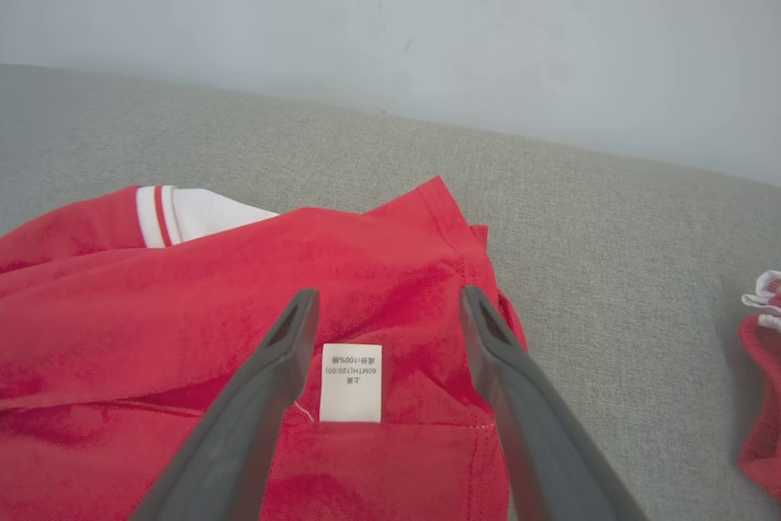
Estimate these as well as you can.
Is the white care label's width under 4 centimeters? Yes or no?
yes
